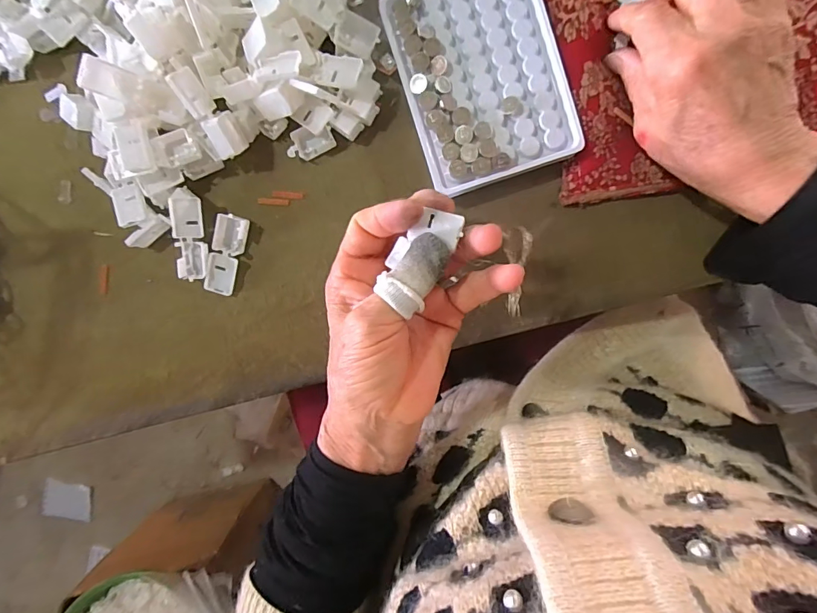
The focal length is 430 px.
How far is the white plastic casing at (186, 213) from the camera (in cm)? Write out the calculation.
Edges: (183, 186), (189, 240)
True span ~ 3.7 cm
Apparent span = sqrt((189 - 183)**2 + (240 - 186)**2) = 54 px
Depth = focal length * true span / apparent span = 430 * 3.7 / 54 = 29.5 cm
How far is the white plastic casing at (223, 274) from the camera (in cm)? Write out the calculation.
Edges: (225, 254), (217, 294)
True span ~ 2.9 cm
Apparent span = sqrt((225 - 217)**2 + (294 - 254)**2) = 41 px
Depth = focal length * true span / apparent span = 430 * 2.9 / 41 = 30.4 cm
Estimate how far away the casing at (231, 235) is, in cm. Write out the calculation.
Edges: (234, 215), (226, 254)
True span ~ 2.8 cm
Apparent span = sqrt((234 - 226)**2 + (254 - 215)**2) = 40 px
Depth = focal length * true span / apparent span = 430 * 2.8 / 40 = 30.1 cm
